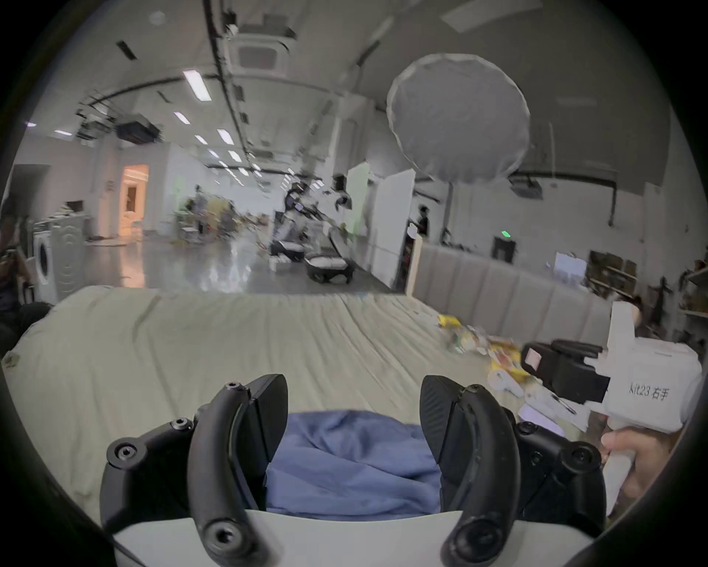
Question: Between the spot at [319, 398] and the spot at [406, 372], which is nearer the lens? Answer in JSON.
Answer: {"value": "spot at [319, 398]"}

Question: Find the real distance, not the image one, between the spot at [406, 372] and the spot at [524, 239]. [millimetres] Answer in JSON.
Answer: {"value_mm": 7011}

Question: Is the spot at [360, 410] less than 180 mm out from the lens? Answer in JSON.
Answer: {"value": false}

